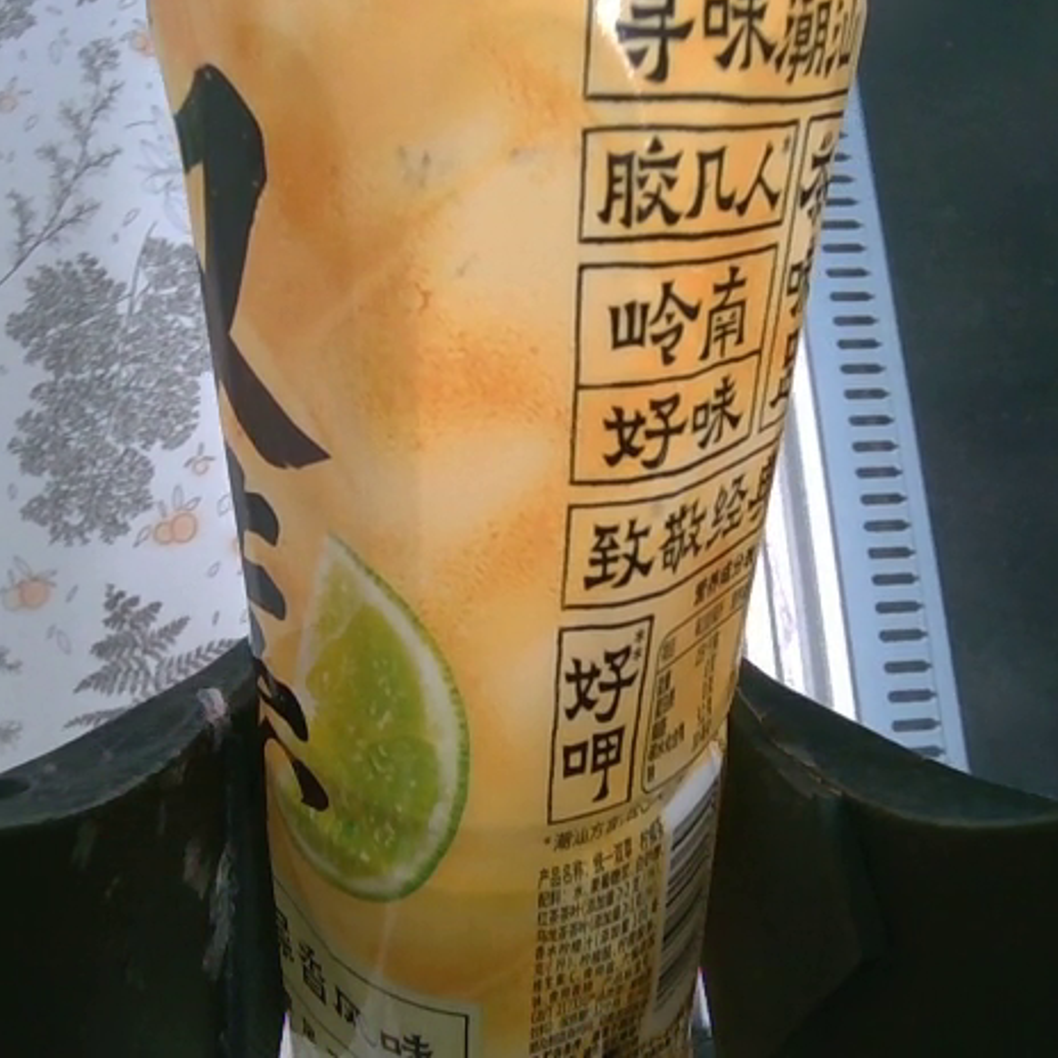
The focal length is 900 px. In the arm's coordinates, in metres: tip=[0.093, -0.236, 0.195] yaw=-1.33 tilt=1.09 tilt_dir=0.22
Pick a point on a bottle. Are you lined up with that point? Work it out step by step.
Bottle: pixel (509, 201)
Spot straight below the gripper: (491, 625)
Offset right in the picture ≈ -0.001 m
Offset up in the picture ≈ 0.019 m
Picture right, in the arm's axes = (cos(yaw), sin(yaw)) = (cos(-1.33), sin(-1.33)) = (0.238, -0.971)
Picture up, in the arm's axes = (-sin(yaw), cos(yaw)) = (0.971, 0.238)
Move = offset right × picture right + offset up × picture up = -0.001 × (0.238, -0.971) + 0.019 × (0.971, 0.238) = (0.018, 0.005) m
New position = tip + move = (0.093, -0.236) + (0.018, 0.005) = (0.111, -0.231) m
Length of the move = √(0.018² + 0.005²) = 0.019 m
Lined up (within 0.02 m)? 0.019 < 0.02, so yes
